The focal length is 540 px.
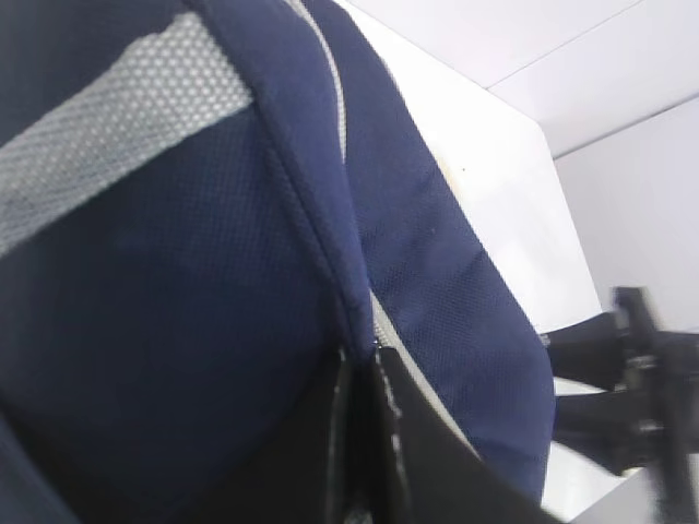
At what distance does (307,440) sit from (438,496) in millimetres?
22

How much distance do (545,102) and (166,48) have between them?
827 millimetres

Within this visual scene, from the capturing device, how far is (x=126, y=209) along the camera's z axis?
95 mm

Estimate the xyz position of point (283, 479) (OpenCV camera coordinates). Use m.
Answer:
(-0.009, 0.030, 0.070)

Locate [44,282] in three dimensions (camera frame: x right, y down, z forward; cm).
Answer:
(-5.6, 0.7, 10.0)

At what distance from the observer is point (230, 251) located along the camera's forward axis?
97 millimetres

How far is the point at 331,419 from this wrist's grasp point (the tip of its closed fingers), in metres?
0.036

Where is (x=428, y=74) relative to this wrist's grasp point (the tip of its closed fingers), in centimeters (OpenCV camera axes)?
(8.8, -22.4, 49.2)

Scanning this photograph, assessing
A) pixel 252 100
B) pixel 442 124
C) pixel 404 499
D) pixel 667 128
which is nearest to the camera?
pixel 404 499

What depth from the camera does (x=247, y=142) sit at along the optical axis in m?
0.092

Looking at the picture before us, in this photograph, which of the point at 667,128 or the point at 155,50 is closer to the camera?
the point at 155,50

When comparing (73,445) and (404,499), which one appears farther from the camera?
(73,445)

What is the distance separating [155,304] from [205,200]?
0.023 m

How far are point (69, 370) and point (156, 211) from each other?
0.038 metres

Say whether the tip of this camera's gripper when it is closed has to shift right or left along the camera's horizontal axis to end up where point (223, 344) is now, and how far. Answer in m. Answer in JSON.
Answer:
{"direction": "left", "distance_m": 0.027}

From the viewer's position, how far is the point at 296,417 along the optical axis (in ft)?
0.278

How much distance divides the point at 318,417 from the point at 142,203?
4.8 centimetres

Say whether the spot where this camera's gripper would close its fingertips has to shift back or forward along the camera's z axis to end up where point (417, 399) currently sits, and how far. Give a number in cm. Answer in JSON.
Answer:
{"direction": "back", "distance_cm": 2.9}

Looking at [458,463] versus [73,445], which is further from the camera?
[73,445]

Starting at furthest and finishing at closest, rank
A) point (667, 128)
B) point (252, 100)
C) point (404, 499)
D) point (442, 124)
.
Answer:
point (667, 128)
point (442, 124)
point (252, 100)
point (404, 499)

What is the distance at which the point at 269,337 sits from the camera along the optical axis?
0.340 ft

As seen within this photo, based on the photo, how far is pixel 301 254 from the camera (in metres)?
0.098

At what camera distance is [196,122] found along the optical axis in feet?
0.295

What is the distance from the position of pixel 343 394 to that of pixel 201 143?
5.0cm

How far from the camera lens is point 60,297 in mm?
101

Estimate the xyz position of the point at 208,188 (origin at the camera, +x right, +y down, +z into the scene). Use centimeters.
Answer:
(-2.5, -1.0, 9.4)

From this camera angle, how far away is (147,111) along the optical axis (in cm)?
8.8
